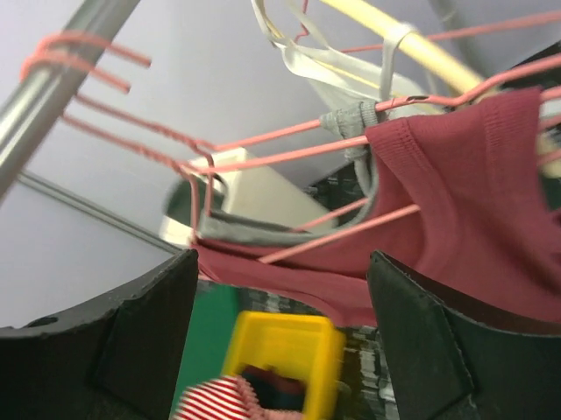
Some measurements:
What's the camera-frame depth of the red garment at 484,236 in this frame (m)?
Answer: 0.218 m
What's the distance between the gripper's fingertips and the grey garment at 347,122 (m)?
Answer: 0.082 m
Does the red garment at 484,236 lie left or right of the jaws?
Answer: right
